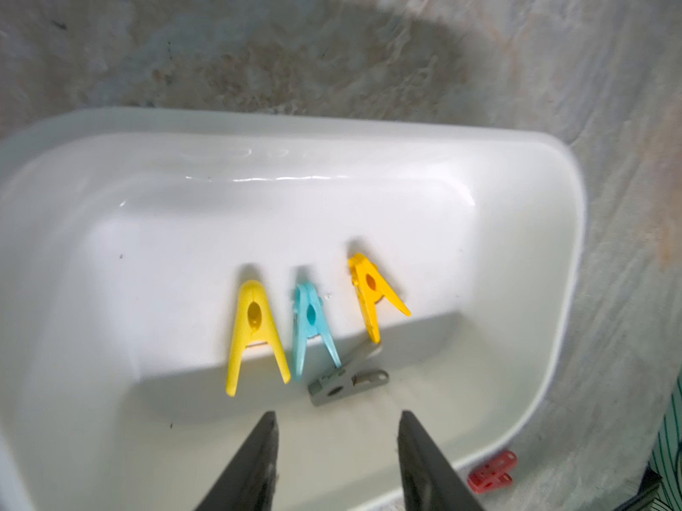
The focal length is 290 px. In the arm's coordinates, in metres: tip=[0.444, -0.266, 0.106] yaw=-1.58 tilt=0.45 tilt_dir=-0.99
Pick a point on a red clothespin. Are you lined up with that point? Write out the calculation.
Red clothespin: at (493, 470)
Going straight down, the gripper lands at: (285, 320)
Gap right in the image: about 0.201 m
Gap up in the image: about -0.186 m
Image right, in the arm's axes = (cos(yaw), sin(yaw)) = (cos(-1.58), sin(-1.58)) = (-0.009, -1.000)
Image up, in the arm's axes = (-sin(yaw), cos(yaw)) = (1.000, -0.009)
Move = gap right * image right + gap up * image up = 0.201 * (-0.009, -1.000) + (-0.186) * (1.000, -0.009) = (-0.188, -0.199) m
Goal = tip + move = (0.444, -0.266) + (-0.188, -0.199) = (0.256, -0.465) m
Length of the move = sqrt((-0.188)^2 + (-0.199)^2) = 0.274 m
Lined up (within 0.02 m)? 0.274 >= 0.02, so no
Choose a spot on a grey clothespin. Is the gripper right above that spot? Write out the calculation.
Grey clothespin: at (347, 380)
Going straight down, the gripper lands at: (285, 320)
Gap right in the image: about 0.038 m
Gap up in the image: about -0.047 m
Image right, in the arm's axes = (cos(yaw), sin(yaw)) = (cos(-1.58), sin(-1.58)) = (-0.009, -1.000)
Image up, in the arm's axes = (-sin(yaw), cos(yaw)) = (1.000, -0.009)
Move = gap right * image right + gap up * image up = 0.038 * (-0.009, -1.000) + (-0.047) * (1.000, -0.009) = (-0.047, -0.038) m
Goal = tip + move = (0.444, -0.266) + (-0.047, -0.038) = (0.397, -0.304) m
Length of the move = sqrt((-0.047)^2 + (-0.038)^2) = 0.060 m
Lined up (within 0.02 m)? 0.060 >= 0.02, so no
